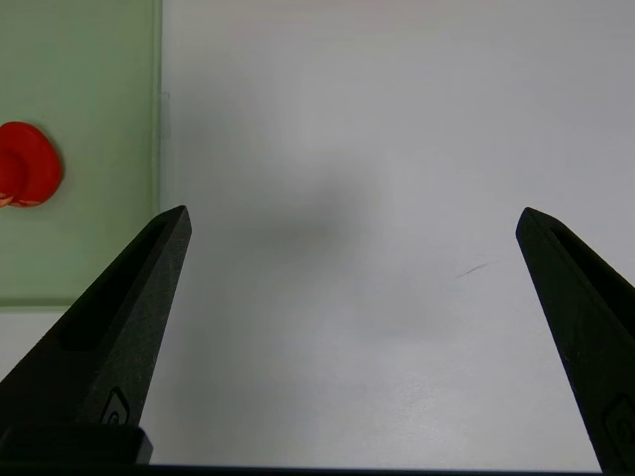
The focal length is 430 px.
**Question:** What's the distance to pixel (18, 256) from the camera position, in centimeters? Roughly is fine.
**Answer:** 27 cm

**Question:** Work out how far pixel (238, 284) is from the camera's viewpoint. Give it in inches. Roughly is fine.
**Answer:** 11 in

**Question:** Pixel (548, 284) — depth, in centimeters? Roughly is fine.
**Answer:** 10 cm

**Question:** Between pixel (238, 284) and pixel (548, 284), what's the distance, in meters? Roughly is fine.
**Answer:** 0.20 m

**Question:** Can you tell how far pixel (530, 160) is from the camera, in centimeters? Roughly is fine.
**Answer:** 28 cm

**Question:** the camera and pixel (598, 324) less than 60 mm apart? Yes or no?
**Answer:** No

